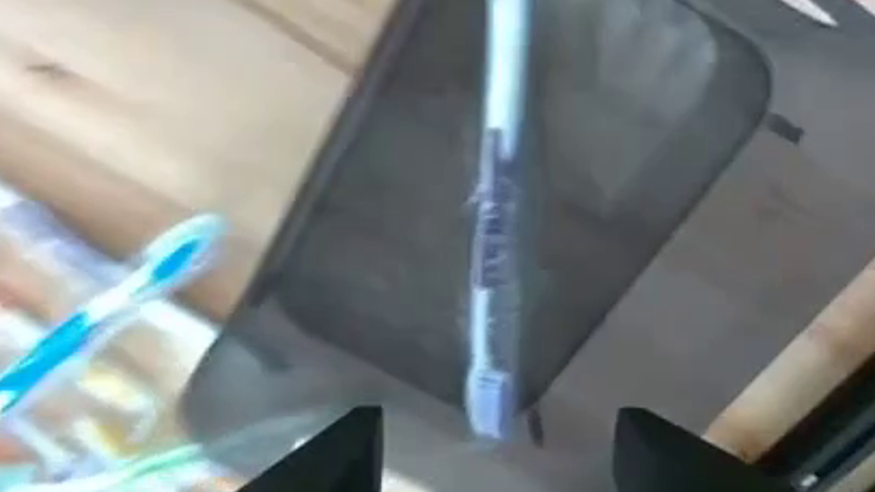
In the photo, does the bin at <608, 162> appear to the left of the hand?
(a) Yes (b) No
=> (b) No
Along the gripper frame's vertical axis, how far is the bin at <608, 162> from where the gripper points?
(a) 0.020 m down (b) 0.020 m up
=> (b) 0.020 m up
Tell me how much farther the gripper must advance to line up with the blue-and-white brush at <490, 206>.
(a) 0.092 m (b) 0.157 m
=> (b) 0.157 m
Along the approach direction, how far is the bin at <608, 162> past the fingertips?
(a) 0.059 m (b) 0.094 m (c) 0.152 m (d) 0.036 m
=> (c) 0.152 m
